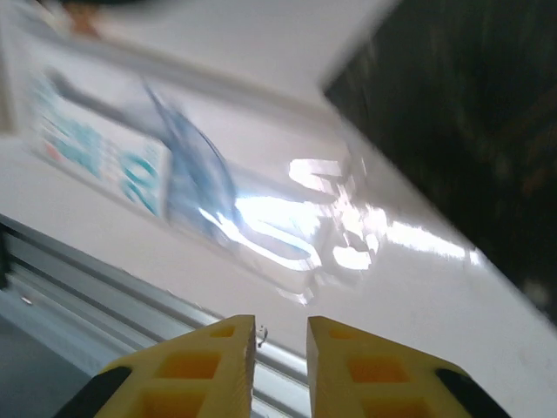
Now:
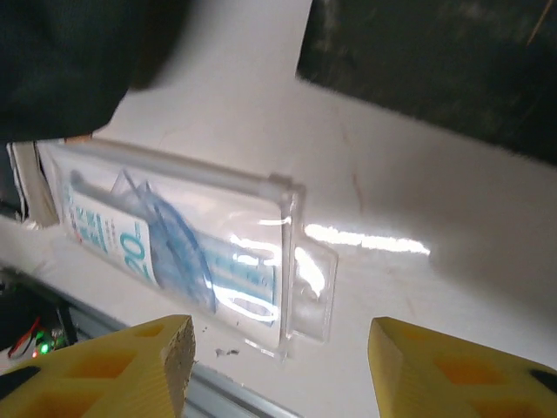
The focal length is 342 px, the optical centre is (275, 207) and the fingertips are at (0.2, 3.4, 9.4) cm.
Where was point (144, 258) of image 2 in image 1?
[154, 188]
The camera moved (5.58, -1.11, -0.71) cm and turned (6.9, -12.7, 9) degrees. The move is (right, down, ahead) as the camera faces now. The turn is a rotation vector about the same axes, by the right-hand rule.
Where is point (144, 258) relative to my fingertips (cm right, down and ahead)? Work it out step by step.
Match in image 1: (154, 188)
Lens distortion: small
Corrected for the turn = (154, 188) rotated by (-6.9, 12.7, -9) degrees = (236, 242)
Parallax in x = 236 - 144 = 92 px
Pixels from centre = 236 - 275 = -39 px
Depth = (focal length * move right - pixels from centre * move ahead) / parallax = (342 * 5.58 - (-39) * (-0.71)) / 92 = (1908.36 - 27.69) / 92 = 1880.67 / 92 = 20.4 cm
Right of the camera = (x - centre x) * depth / focal length = (144 - 275) * 20.4 / 342 = -7.8 cm
Down from the camera = (y - centre y) * depth / focal length = (258 - 207) * 20.4 / 342 = 3.0 cm
From the fingertips = (right, down, depth) - fingertips = (-7.8, 3.0, 20.4) - (0.2, 3.4, 9.4) = (-8.0, -0.4, 11.0) cm
Between the fingers? no
